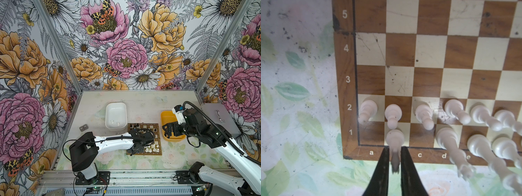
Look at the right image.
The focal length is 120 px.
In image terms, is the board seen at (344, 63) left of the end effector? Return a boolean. true
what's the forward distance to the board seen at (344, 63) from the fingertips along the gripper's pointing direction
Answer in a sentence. The remaining forward travel before the fingers are even with the board seen at (344, 63) is 4.1 cm.
